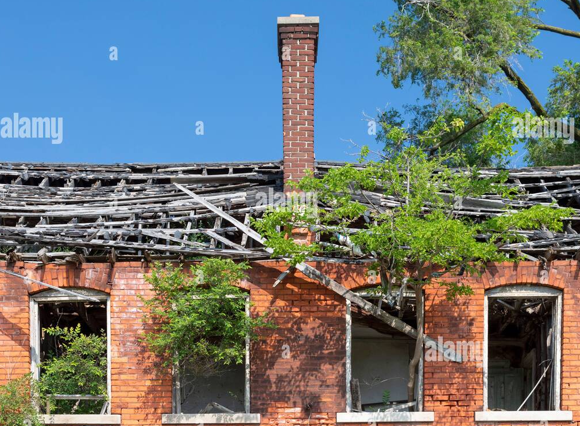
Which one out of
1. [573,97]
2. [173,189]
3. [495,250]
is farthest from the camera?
[573,97]

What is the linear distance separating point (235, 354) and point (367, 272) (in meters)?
2.30

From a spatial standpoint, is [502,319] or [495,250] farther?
[502,319]

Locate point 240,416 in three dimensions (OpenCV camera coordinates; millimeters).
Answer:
(-723, 3003, 11136)

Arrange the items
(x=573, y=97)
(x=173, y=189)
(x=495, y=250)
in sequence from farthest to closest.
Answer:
(x=573, y=97), (x=173, y=189), (x=495, y=250)

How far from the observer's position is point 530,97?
951 inches

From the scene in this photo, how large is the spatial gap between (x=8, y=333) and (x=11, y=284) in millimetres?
732

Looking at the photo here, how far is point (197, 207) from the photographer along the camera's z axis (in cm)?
1262

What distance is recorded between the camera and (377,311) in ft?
35.9

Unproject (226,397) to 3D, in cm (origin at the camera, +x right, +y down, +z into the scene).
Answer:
(-131, 382, 1561)

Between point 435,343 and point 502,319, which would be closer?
point 435,343

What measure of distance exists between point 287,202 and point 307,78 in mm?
2152

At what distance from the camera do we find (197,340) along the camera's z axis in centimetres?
1174

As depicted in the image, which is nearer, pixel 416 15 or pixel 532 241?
pixel 532 241

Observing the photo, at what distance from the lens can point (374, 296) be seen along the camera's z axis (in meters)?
11.5

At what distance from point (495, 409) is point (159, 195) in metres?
8.12

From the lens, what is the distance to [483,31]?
21236 mm

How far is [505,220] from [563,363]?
261cm

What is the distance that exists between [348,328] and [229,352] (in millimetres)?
1872

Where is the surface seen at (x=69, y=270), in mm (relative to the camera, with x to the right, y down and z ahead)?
(-3318, 863, 11398)

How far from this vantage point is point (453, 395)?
1128cm

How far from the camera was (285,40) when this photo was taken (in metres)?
12.6

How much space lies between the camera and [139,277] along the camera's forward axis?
37.5 feet
